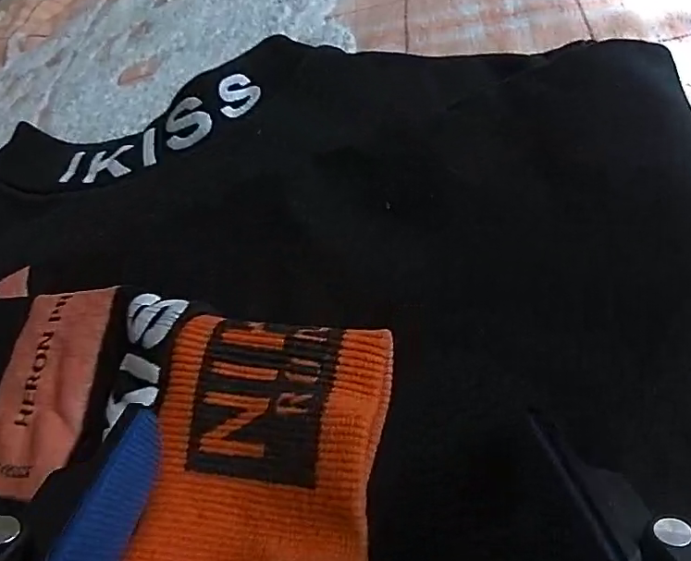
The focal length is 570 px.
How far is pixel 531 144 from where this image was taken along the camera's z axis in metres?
0.156

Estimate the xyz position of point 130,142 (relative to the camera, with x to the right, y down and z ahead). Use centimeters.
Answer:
(-8.8, -5.7, 21.8)

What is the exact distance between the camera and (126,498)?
3.51 inches

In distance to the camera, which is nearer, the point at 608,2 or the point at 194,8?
the point at 608,2

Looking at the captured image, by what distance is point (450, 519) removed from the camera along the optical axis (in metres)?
0.106

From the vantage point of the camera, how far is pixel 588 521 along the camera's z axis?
75 mm

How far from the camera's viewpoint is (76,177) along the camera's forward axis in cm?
21.5

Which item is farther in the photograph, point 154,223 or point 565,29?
point 565,29

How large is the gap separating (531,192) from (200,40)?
0.721 feet

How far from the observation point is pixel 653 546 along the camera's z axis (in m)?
0.066

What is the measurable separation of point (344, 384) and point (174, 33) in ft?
0.887

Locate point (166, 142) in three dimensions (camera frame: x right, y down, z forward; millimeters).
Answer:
(-69, -53, 209)

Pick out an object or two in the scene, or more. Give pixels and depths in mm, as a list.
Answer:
- black sweatshirt [435, 218]: 154 mm
- orange cuff [268, 495]: 100 mm

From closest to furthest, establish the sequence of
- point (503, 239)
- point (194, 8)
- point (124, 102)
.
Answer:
point (503, 239) → point (124, 102) → point (194, 8)

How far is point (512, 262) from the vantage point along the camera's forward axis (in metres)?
0.140

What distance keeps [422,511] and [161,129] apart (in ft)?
0.566

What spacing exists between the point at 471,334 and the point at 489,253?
2.3cm

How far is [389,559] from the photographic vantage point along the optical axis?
10.4 centimetres
